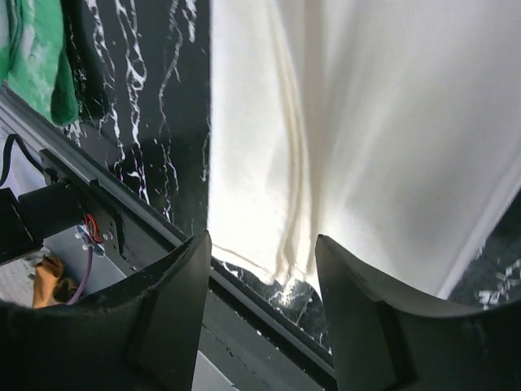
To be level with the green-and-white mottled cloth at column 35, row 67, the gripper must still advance 22.1 cm.
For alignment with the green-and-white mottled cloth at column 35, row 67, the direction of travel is left.
